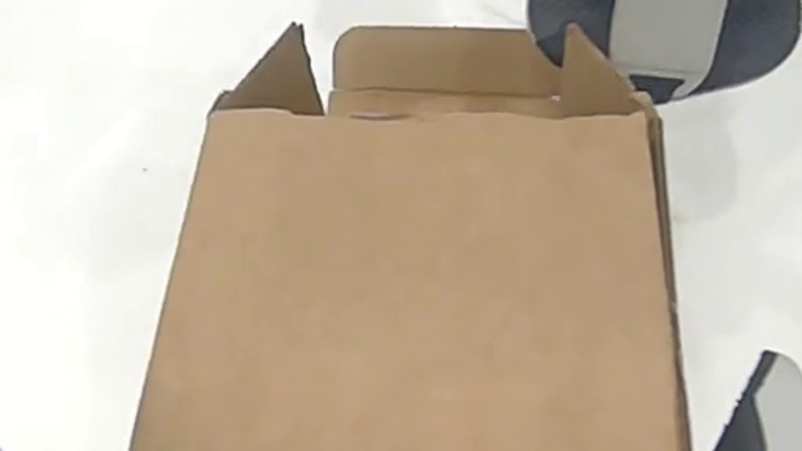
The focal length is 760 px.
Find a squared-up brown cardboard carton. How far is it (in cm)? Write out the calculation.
Location: (418, 398)
Opposite edges: (163, 304), (677, 344)
Span in the image = √((677 - 163)² + (344 - 304)²) = 516 px
Physical span ≈ 7.6 cm
Distance = focal length × physical span / span in the image = 760 × 7.6 / 516 = 11.2 cm
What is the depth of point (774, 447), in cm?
10.1
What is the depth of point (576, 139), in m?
0.126
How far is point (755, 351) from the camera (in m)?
0.194
